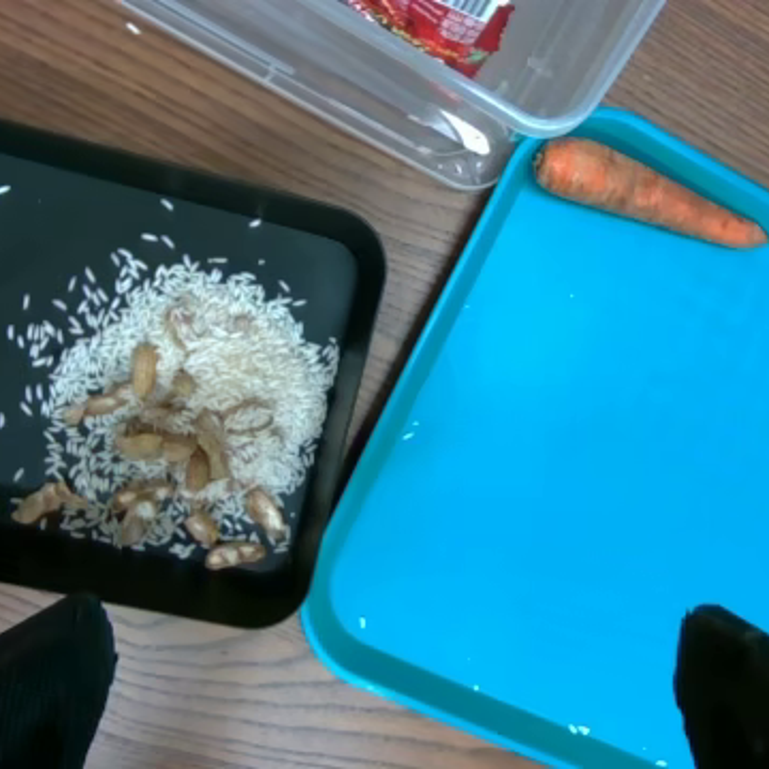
Input: Which direction, left or right, would the carrot travel in this view if relocated to the gripper's other side?
Output: Left
Input: From the wrist camera's view, if the gripper slides right, is it moving toward or away from the carrot?
Output: Toward
